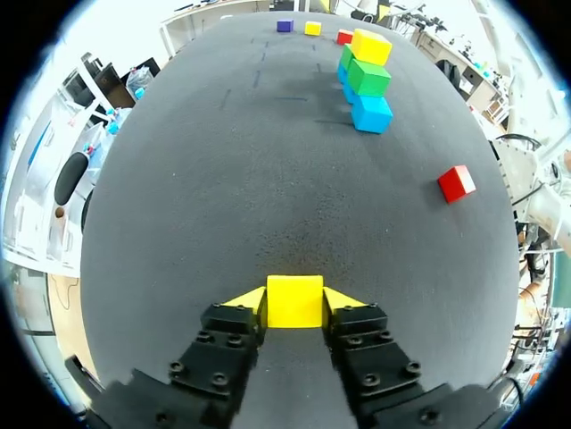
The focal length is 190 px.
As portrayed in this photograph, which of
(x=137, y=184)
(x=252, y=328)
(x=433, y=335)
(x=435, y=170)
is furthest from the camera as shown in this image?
(x=435, y=170)

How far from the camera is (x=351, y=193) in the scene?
14.9 centimetres

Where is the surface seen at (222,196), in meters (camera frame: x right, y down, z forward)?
(-0.057, -0.018, 0.143)

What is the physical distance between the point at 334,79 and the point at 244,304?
0.877 ft

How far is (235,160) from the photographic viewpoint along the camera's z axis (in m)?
0.153

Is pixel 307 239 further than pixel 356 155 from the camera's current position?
No

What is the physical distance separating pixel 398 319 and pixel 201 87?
1.125 feet

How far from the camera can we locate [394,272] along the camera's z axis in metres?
0.132

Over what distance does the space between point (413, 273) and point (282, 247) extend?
11.3 cm

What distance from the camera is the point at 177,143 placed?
15.8 centimetres

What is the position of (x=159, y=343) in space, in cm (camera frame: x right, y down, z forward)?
(-11.6, 10.8, 10.3)

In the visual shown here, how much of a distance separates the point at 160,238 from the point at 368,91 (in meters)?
0.233

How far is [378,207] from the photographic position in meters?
0.147

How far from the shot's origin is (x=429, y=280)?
0.427 feet

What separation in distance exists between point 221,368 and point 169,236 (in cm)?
12.2

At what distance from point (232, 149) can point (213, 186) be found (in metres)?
0.039

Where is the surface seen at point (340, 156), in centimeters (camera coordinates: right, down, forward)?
(4.2, -5.5, 15.9)

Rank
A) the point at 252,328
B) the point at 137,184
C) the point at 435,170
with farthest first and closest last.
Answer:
the point at 435,170 → the point at 137,184 → the point at 252,328

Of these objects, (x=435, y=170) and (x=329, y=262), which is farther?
(x=435, y=170)

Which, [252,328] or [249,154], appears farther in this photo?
[249,154]

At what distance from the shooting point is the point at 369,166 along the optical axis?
6.22 inches

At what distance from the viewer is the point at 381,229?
0.142m

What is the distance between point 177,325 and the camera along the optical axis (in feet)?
0.364
